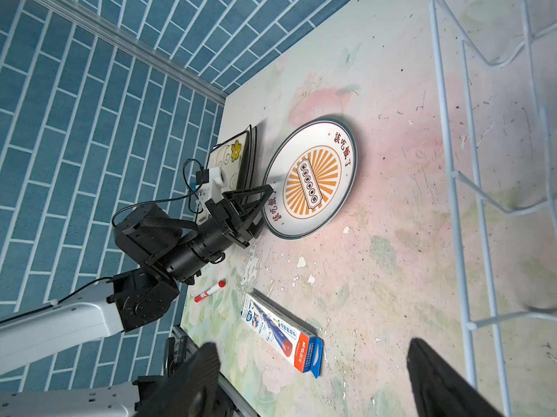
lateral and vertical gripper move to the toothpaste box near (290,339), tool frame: left 2.5 cm, down 23.1 cm
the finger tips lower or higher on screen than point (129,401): higher
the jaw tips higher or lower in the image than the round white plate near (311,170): lower
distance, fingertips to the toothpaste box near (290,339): 29.5 cm
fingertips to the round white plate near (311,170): 34.0 cm
